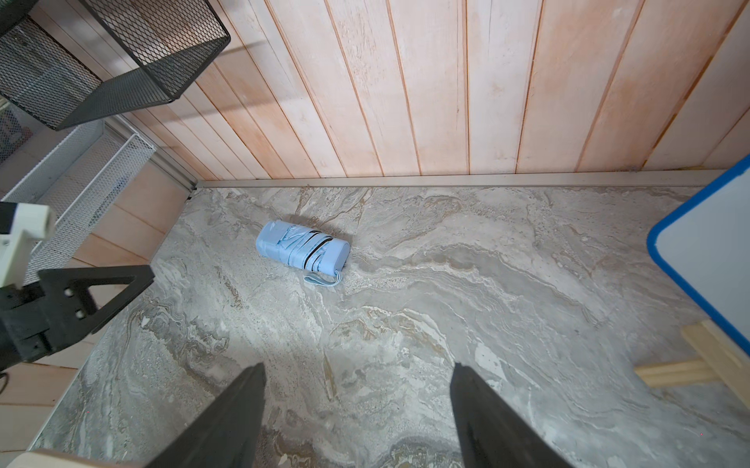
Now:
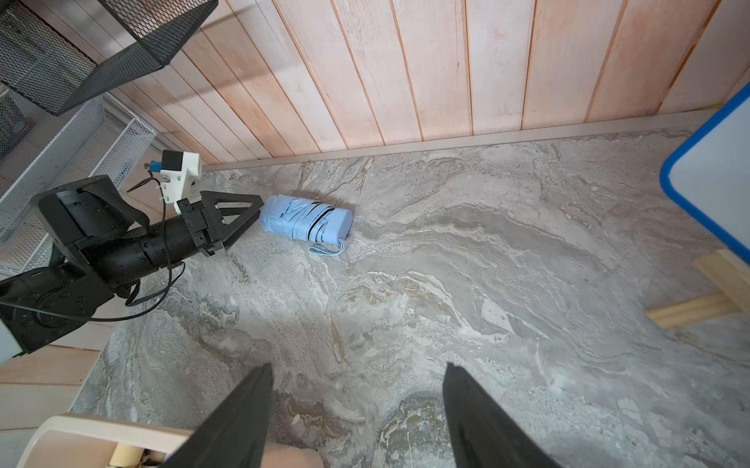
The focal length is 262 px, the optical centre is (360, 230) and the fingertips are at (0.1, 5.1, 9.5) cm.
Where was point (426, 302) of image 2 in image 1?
[421, 342]
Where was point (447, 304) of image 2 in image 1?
[441, 346]
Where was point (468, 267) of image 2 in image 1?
[462, 309]
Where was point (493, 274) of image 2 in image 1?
[487, 318]
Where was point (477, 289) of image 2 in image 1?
[471, 332]
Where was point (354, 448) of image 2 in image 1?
out of view
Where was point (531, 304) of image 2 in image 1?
[524, 352]
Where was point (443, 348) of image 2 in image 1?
[437, 392]
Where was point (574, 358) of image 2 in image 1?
[565, 411]
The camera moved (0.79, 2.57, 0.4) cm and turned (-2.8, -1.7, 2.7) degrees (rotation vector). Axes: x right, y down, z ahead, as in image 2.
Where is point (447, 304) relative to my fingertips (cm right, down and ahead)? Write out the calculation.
Same point in image 1: (441, 346)
Lens distortion: small, but non-square pixels can throw off triangulation
Depth ≈ 30.1 cm
Right of the camera ≈ 10.1 cm
Down from the camera ≈ 7.9 cm
From the fingertips = (right, down, depth) − fingertips = (10.1, 7.9, 30.1) − (0.1, 5.1, 9.5) = (10.0, 2.8, 20.6) cm
Would the fingertips close on that exact spot? no
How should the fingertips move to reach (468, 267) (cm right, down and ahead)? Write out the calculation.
Same point in image 1: (462, 309)
Lens distortion: small, but non-square pixels can throw off triangulation
Depth ≈ 30.9 cm
Right of the camera ≈ 12.8 cm
Down from the camera ≈ 4.1 cm
From the fingertips = (right, down, depth) − fingertips = (12.8, 4.1, 30.9) − (0.1, 5.1, 9.5) = (12.7, -1.0, 21.4) cm
Would the fingertips close on that exact spot? no
